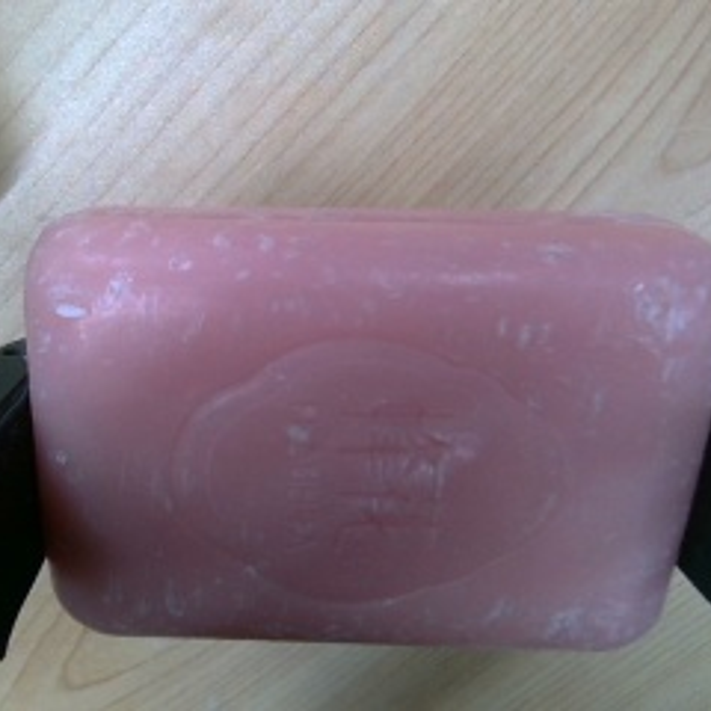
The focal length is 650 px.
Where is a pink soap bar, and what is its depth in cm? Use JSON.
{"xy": [374, 404], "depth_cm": 6.6}
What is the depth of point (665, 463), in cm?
6.8
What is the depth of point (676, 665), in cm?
15.3
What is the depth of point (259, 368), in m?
0.07
